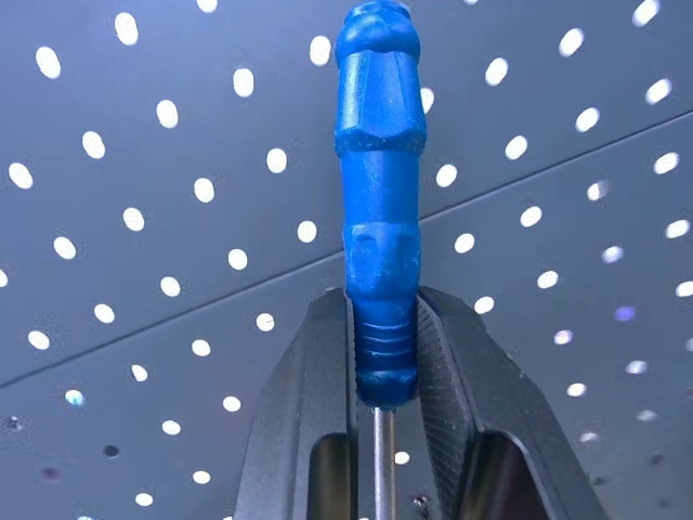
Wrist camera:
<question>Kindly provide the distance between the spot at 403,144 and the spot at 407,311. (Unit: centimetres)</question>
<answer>3.4</answer>
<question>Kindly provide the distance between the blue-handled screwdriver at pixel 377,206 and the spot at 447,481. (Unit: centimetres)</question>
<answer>5.1</answer>
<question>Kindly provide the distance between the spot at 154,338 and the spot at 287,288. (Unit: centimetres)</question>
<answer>5.0</answer>
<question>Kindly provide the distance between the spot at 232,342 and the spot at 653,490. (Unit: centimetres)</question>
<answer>18.3</answer>
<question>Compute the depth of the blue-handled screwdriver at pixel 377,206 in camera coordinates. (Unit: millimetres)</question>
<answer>86</answer>
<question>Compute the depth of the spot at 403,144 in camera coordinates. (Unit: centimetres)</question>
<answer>8.5</answer>
